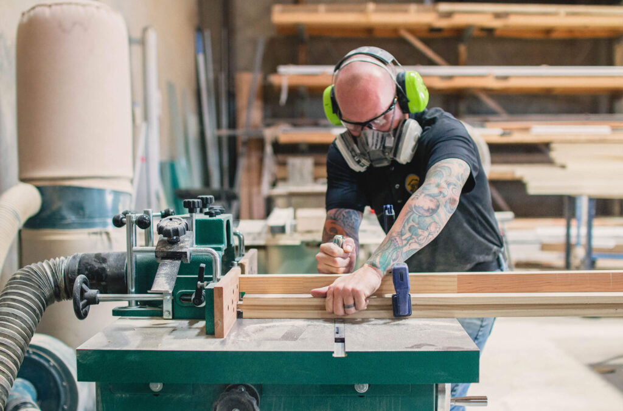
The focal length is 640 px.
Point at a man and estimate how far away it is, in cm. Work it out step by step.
Position in the image: (404, 182)
Edges: (366, 47), (459, 408)
Span in the image = √((459 - 366)² + (408 - 47)²) = 373 px
Real span ≈ 80.3 cm
Depth = focal length × real span / span in the image = 640 × 80.3 / 373 = 137.8 cm
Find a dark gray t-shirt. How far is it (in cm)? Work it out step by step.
Position in the image: (407, 179)
Edges: (333, 143), (501, 241)
Span in the image = √((501 - 333)² + (241 - 143)²) = 194 px
Real span ≈ 43.1 cm
Depth = focal length × real span / span in the image = 640 × 43.1 / 194 = 142.2 cm
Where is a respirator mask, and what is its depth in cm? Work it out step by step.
Position in the image: (380, 146)
Edges: (341, 154), (421, 133)
Span in the image = √((421 - 341)² + (154 - 133)²) = 83 px
Real span ≈ 18.0 cm
Depth = focal length × real span / span in the image = 640 × 18.0 / 83 = 138.8 cm
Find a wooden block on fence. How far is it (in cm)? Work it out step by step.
Position in the image: (226, 302)
Edges: (219, 337), (233, 267)
Span in the image = √((233 - 219)² + (337 - 267)²) = 71 px
Real span ≈ 12.4 cm
Depth = focal length × real span / span in the image = 640 × 12.4 / 71 = 111.8 cm
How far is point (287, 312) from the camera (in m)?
1.180
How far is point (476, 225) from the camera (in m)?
1.404
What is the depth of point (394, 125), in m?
1.385
